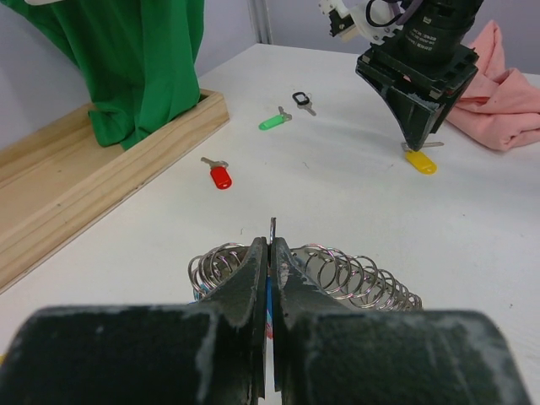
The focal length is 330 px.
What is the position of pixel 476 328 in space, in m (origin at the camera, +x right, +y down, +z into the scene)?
(0.020, 0.013, 0.032)

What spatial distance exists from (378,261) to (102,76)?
1.707 ft

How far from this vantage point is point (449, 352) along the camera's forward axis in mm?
31

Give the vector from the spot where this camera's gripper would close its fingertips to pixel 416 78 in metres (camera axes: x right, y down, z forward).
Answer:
(0.137, -0.137, 0.163)

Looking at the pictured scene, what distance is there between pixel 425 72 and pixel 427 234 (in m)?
0.158

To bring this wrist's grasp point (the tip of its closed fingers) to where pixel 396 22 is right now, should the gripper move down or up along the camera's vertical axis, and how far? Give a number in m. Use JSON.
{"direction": "up", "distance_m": 0.181}

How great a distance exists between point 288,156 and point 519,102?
0.965ft

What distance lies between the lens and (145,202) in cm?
44.5

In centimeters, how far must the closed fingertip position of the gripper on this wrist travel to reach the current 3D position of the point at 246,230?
23.4

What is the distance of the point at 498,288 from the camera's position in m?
0.286

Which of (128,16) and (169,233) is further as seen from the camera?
(128,16)

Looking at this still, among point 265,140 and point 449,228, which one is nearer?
point 449,228

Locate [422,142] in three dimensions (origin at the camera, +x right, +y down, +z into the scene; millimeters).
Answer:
(168, -68, 374)

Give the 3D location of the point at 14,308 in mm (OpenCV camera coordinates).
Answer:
(-279, 114, 349)

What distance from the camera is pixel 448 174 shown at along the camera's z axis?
39.6 centimetres

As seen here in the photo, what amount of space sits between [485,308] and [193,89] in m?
0.439

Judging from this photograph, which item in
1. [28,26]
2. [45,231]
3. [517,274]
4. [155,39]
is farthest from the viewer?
[28,26]

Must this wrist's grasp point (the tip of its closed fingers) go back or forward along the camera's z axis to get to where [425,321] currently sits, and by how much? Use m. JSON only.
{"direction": "back", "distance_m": 0.116}

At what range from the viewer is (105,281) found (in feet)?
1.174

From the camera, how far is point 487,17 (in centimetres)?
56.5

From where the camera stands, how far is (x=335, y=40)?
0.773m

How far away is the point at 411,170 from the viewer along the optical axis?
16.14 inches

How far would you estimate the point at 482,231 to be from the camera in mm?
330

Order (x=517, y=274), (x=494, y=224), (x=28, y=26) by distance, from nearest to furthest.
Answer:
1. (x=517, y=274)
2. (x=494, y=224)
3. (x=28, y=26)

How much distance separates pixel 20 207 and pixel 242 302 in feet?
1.749

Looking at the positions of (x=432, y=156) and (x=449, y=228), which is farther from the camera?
(x=432, y=156)

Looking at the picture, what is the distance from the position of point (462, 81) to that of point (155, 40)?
0.387 meters
